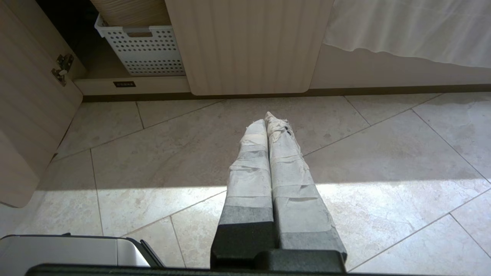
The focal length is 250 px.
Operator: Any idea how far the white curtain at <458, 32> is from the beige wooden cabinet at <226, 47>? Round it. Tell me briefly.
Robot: About 25 in.
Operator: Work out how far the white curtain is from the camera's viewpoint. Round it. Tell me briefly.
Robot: About 26 in.
